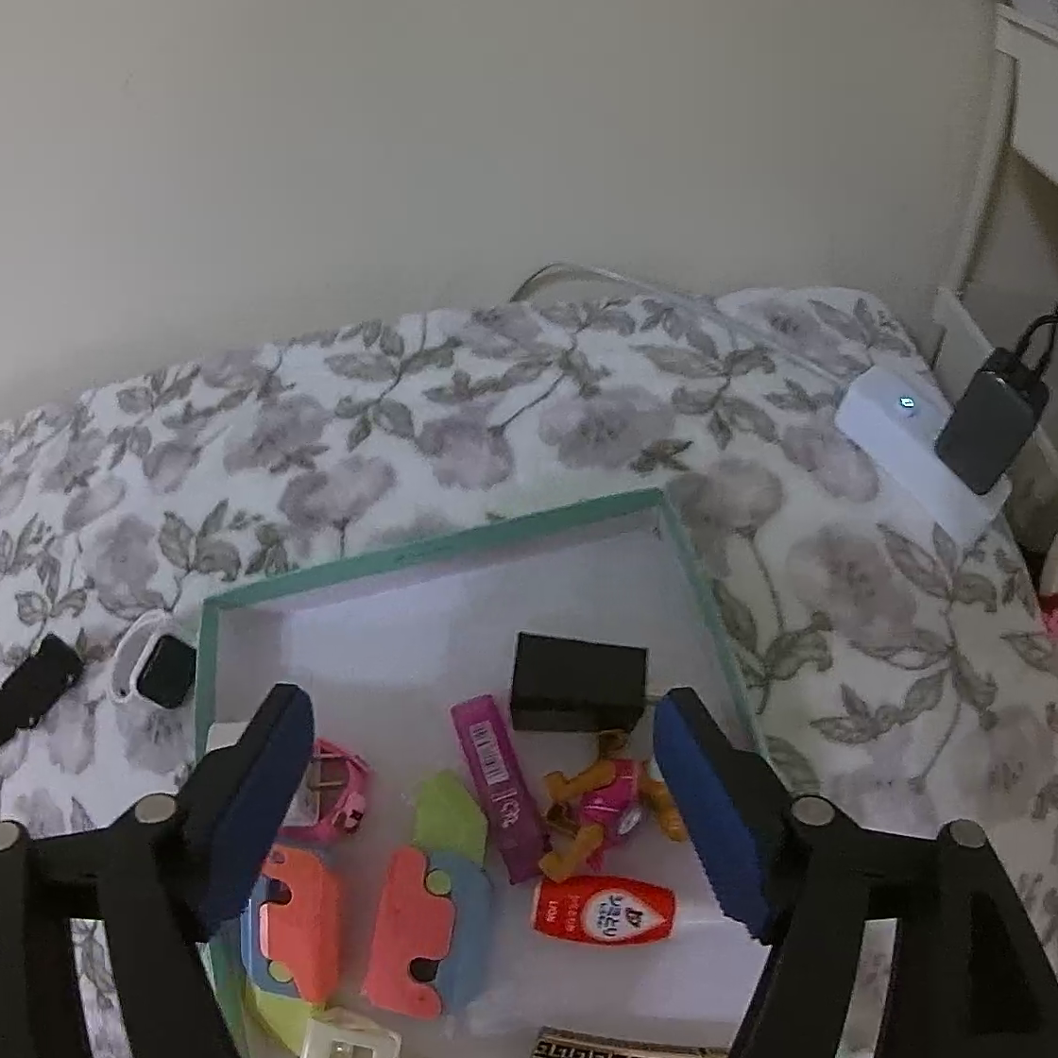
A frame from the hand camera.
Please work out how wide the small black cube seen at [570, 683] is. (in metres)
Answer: ~0.050 m
